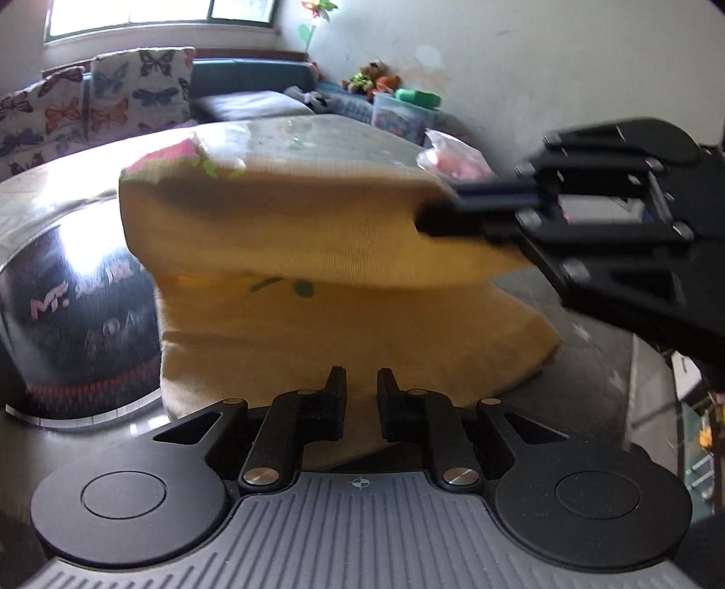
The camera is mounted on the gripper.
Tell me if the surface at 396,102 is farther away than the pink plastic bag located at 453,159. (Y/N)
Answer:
Y
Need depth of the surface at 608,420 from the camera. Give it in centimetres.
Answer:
18.8 cm
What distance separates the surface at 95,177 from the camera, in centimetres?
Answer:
28.7 cm
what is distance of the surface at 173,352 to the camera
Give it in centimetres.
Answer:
14.4 cm
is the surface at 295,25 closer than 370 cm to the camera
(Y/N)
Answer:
Y
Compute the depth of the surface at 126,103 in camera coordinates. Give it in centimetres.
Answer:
111.6 cm
